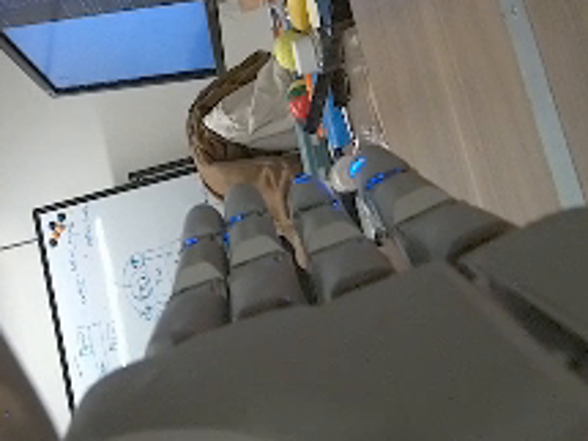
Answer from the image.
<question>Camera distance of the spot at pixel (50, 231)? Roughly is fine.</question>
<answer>Approximately 193cm</answer>
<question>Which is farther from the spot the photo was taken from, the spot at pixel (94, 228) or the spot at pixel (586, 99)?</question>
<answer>The spot at pixel (94, 228)</answer>
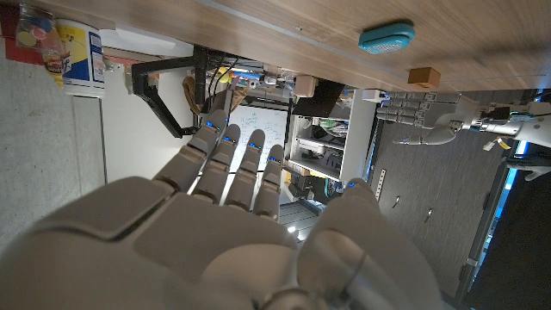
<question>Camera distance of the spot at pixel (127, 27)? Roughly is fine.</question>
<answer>Approximately 49cm</answer>
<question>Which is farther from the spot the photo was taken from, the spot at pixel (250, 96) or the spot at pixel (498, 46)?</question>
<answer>The spot at pixel (250, 96)</answer>
